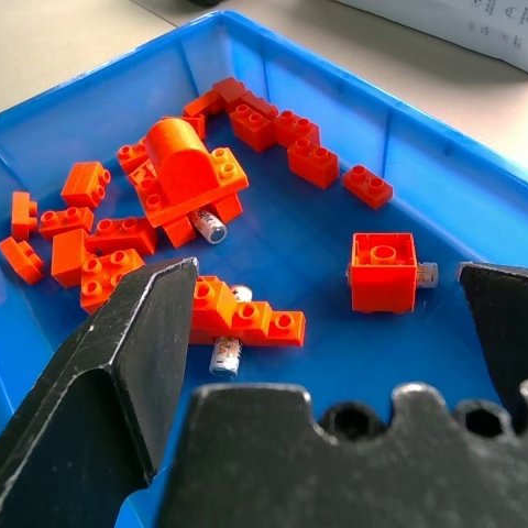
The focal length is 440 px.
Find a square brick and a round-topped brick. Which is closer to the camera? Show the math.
Square brick: pixel (381, 273), depth ≈ 18.8 cm
Round-topped brick: pixel (186, 167), depth ≈ 22.6 cm
Depths: 18.8 < 22.6
Answer: square brick
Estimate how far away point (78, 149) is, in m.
0.293
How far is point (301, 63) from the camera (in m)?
0.246
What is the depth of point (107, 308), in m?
0.069
